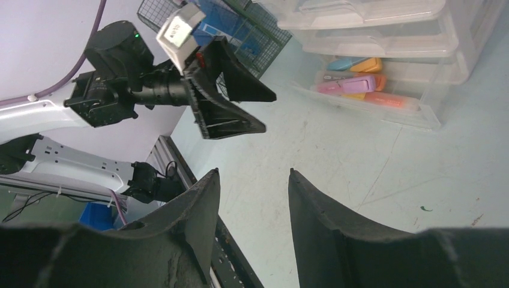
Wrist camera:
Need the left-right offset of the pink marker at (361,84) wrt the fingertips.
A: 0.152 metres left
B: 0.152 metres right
B
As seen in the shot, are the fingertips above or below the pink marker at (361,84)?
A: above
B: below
B
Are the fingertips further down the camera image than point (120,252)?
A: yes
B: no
B
